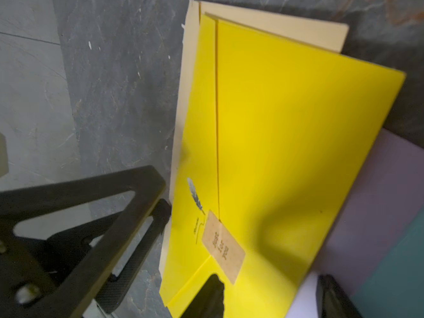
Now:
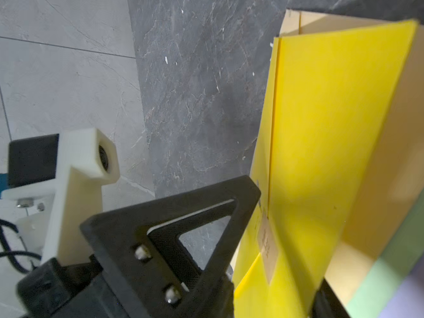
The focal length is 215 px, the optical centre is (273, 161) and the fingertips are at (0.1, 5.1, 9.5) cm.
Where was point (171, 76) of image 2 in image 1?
[95, 63]
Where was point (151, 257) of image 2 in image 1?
[4, 252]
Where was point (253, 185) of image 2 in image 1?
[157, 174]
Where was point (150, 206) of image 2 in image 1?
[14, 195]
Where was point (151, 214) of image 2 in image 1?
[13, 204]
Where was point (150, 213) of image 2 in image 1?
[12, 202]
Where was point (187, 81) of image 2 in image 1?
[110, 68]
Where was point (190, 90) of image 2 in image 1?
[114, 78]
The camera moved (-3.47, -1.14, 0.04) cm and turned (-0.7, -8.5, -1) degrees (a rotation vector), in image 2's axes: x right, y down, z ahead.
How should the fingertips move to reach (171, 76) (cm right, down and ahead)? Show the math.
Match in image 1: (95, 63)
Lens distortion: small
With the camera's turn undone = (95, 63) rotated by (0.7, 8.5, 1) degrees = (144, 67)
Parallax in x = 144 - 171 = -27 px
Pixels from centre = 144 - 273 = -129 px
Depth = (focal length × move right - pixels from centre × move ahead) / parallax = (215 × (-3.47) - (-129) × 0.04) / (-27) = (-746.05 - (-5.16)) / (-27) = -740.89 / (-27) = 27.4 cm
Right of the camera ≈ -13.0 cm
Down from the camera ≈ -10.1 cm
Offset = (right, down, depth) - fingertips = (-13.0, -10.1, 27.4) - (0.1, 5.1, 9.5) = (-13.1, -15.2, 17.9) cm
Is that point where the fingertips would close? no
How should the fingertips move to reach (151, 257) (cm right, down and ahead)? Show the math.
Match in image 1: (4, 252)
Lens distortion: small
With the camera's turn undone = (4, 252) rotated by (0.7, 8.5, 1) degrees = (73, 232)
Parallax in x = 73 - 151 = -78 px
Pixels from centre = 73 - 273 = -200 px
Depth = (focal length × move right - pixels from centre × move ahead) / parallax = (215 × (-3.47) - (-200) × 0.04) / (-78) = (-746.05 - (-8)) / (-78) = -738.05 / (-78) = 9.5 cm
Right of the camera ≈ -5.4 cm
Down from the camera ≈ 4.0 cm
Offset = (right, down, depth) - fingertips = (-5.4, 4.0, 9.5) - (0.1, 5.1, 9.5) = (-5.5, -1.1, 0.0) cm
Is that point where the fingertips would close? no
